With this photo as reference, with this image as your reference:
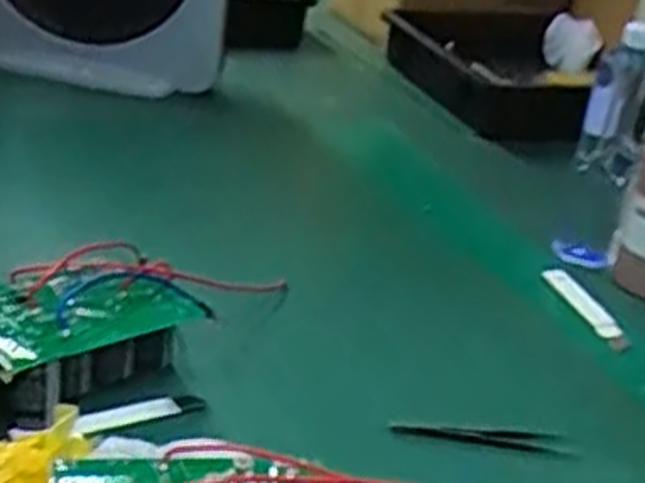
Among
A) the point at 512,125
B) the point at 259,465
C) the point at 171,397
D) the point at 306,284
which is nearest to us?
the point at 259,465

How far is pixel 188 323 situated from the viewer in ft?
2.601

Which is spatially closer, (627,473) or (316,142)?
(627,473)

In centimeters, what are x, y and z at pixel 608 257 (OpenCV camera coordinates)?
(28.6, 1.6, 109.4)

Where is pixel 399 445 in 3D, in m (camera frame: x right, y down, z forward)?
(0.054, 0.145, 0.765)

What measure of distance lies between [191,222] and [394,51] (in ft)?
1.506

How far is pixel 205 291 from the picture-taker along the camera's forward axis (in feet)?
2.775

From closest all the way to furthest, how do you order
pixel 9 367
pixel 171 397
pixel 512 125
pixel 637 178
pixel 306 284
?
pixel 9 367 → pixel 171 397 → pixel 306 284 → pixel 637 178 → pixel 512 125

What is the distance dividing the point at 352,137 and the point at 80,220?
0.413m

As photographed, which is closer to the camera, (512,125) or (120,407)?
(120,407)

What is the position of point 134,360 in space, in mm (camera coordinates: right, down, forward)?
(-136, 86, 766)

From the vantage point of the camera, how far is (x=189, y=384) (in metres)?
0.792

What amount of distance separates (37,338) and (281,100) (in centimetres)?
87.0

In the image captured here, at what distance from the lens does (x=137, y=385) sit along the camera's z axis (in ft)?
2.552

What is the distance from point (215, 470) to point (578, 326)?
470 mm

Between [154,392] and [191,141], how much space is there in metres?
0.748

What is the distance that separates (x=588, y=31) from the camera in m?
1.777

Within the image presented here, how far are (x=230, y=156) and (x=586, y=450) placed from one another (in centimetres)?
82.9

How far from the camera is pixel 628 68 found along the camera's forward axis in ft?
3.469

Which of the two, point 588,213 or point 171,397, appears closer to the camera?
point 171,397

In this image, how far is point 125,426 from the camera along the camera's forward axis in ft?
2.370

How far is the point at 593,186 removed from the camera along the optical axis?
3.580 feet

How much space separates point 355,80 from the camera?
1.566 metres
